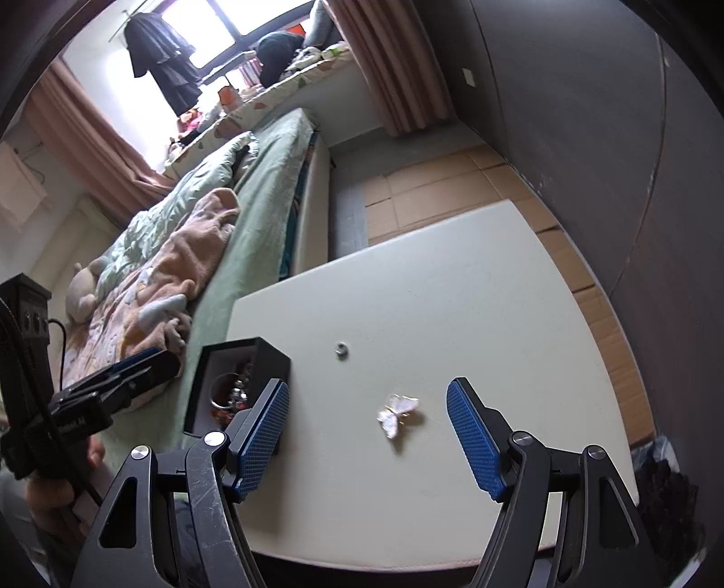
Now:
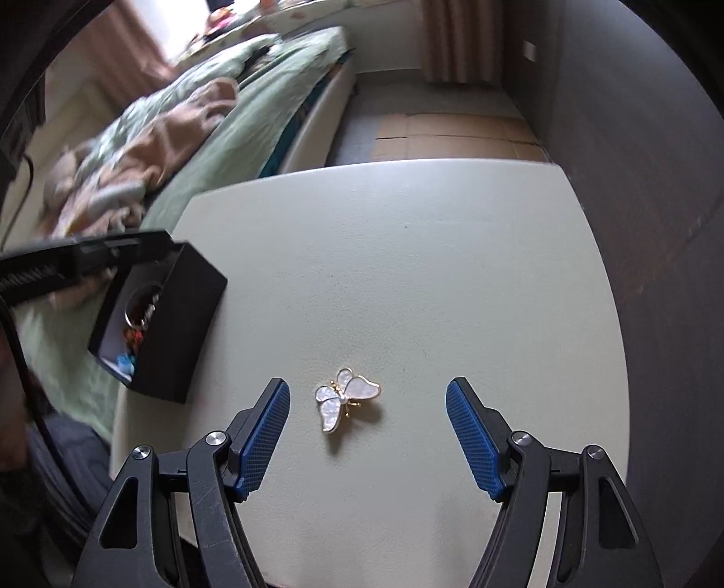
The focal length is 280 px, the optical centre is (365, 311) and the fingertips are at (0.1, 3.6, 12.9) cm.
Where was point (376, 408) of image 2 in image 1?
[420, 415]
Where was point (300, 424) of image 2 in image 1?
[371, 440]
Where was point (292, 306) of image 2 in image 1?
[345, 365]
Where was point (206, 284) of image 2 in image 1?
[279, 365]
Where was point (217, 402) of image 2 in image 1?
[305, 445]
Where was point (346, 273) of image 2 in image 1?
[377, 333]
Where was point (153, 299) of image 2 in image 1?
[236, 384]
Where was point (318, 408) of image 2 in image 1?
[381, 426]
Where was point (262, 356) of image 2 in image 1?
[332, 403]
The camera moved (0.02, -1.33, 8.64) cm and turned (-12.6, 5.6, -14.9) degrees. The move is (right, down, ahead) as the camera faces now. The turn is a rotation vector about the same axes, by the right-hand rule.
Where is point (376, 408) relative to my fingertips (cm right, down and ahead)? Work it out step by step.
Match in image 1: (420, 415)
Lens distortion: too large to triangulate
Depth by eye ≈ 15.7 cm
Right of the camera ≈ 0.7 cm
Down from the camera ≈ 5.7 cm
From the fingertips = (right, down, depth) - fingertips = (0.7, 5.7, 15.7) - (0.1, 3.6, 12.9) = (0.6, 2.1, 2.8) cm
Between the fingers? no
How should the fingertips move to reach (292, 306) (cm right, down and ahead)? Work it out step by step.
Match in image 1: (345, 365)
Lens distortion: too large to triangulate
Depth by eye ≈ 19.9 cm
Right of the camera ≈ -5.4 cm
Down from the camera ≈ -0.4 cm
From the fingertips = (right, down, depth) - fingertips = (-5.4, -0.4, 19.9) - (0.1, 3.6, 12.9) = (-5.5, -4.0, 7.0) cm
Between the fingers? no
